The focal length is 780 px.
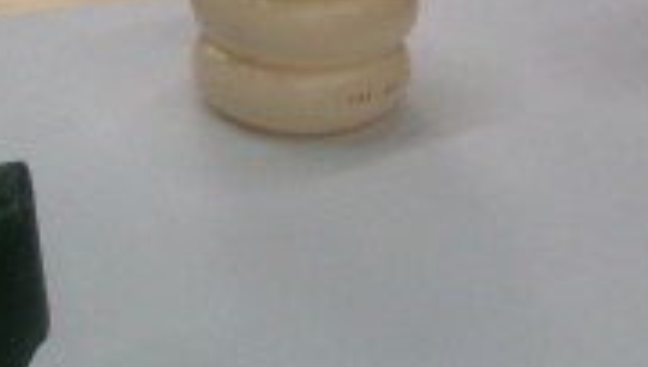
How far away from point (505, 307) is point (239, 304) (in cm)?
8.8

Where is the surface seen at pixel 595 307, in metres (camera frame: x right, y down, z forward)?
(0.092, 0.042, 0.264)

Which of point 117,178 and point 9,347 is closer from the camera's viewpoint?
point 9,347

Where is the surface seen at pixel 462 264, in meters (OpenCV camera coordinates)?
(0.050, 0.029, 0.280)

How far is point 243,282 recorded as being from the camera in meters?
0.266

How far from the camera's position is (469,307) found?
0.857 feet

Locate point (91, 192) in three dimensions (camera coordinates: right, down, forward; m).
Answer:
(-0.090, 0.003, 0.305)

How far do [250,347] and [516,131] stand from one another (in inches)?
7.11

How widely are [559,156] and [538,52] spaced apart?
115mm

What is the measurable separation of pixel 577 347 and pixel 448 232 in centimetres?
6.7

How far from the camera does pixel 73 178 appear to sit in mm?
312

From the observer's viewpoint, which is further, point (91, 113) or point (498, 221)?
point (91, 113)

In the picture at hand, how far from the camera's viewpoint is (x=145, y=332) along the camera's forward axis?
245 mm

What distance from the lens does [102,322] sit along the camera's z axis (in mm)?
247

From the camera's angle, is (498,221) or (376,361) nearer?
(376,361)

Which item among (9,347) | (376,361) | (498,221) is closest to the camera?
(9,347)

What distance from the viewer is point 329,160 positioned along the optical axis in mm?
334

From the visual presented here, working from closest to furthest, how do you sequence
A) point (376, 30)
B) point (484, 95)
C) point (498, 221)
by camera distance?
1. point (498, 221)
2. point (376, 30)
3. point (484, 95)

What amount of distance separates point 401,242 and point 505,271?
0.127ft

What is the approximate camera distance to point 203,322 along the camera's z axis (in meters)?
0.250

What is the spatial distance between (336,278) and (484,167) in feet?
0.327

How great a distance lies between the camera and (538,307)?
26.3cm

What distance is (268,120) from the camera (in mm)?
337
